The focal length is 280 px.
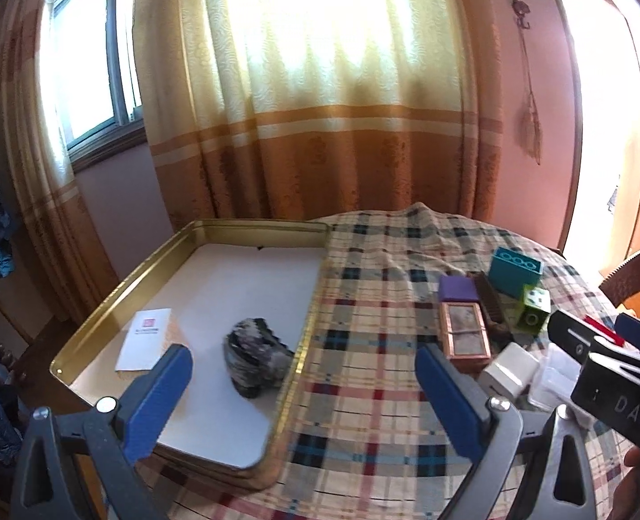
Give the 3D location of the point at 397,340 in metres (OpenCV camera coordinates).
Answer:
(0.071, 0.072, 0.234)

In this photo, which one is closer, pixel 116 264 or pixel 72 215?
pixel 72 215

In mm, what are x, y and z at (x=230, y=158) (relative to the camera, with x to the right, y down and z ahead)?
(-237, -275, 673)

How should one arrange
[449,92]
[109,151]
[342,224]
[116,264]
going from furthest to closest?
[116,264], [109,151], [449,92], [342,224]

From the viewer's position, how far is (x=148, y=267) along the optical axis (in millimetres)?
270

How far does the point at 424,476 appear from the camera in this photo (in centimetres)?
12.4

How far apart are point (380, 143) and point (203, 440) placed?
2.206 feet

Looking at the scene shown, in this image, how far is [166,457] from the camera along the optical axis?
0.12 metres

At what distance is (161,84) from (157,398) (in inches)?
30.02

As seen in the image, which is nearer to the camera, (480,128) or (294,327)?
(294,327)

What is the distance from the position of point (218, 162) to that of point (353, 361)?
643 millimetres

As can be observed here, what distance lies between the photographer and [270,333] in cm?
20.7

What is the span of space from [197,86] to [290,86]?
241mm

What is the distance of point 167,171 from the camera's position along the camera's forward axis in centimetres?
65.0

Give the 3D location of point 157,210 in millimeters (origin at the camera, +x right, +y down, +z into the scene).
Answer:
(-601, -192, 876)

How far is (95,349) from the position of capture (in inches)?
7.26

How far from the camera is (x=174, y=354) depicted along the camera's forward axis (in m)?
0.09

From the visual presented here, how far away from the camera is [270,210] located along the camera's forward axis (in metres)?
0.71

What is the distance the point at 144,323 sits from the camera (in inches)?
8.15

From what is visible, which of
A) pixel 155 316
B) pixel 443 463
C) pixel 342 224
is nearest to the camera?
pixel 443 463

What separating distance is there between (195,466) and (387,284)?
25.9 centimetres

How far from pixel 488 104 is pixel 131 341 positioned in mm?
789

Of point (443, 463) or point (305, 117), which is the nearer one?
point (443, 463)
